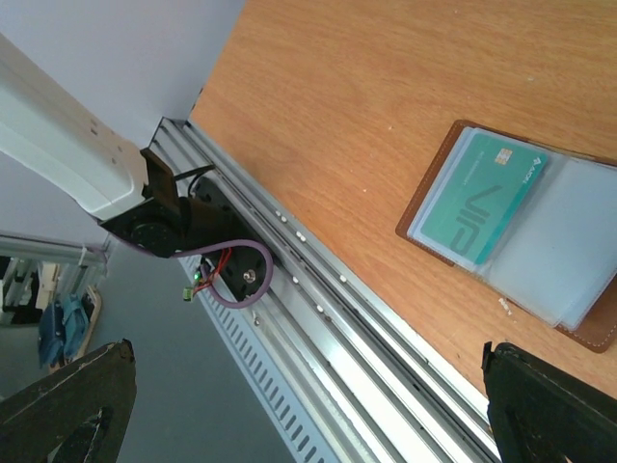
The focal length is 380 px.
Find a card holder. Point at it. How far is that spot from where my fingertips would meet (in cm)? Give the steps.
Where the fingertips would meet: at (308, 363), depth ~ 9.5 cm
Card holder: at (596, 332), depth ~ 21.5 cm
Forward = object depth - fingertip depth = 21.5 - 9.5 = 12.0 cm
Right of the fingertips ~ 16.6 cm
Down from the fingertips ~ 2.5 cm
Total distance = sqrt(forward**2 + right**2 + down**2) = sqrt(12.0**2 + 16.6**2 + 2.5**2) = 20.6 cm
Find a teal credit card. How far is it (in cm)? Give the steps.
Position in the image: (497, 168)
Edges: (451, 250), (512, 140)
Size in pixels = sqrt((512 - 451)**2 + (250 - 140)**2) = 126 px
True size ~ 8.7 cm
Depth = focal length * true size / size in pixels = 380 * 8.7 / 126 = 26.2 cm
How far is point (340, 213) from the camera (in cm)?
36.5
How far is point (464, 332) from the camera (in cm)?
26.9
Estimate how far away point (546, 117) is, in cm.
26.0
